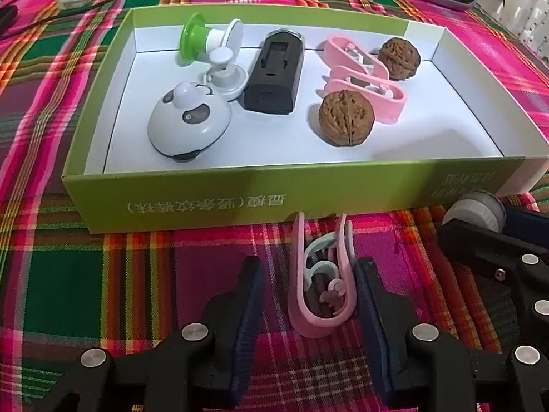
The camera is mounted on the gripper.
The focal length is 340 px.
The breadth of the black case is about 27 mm.
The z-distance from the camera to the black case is 176 mm.
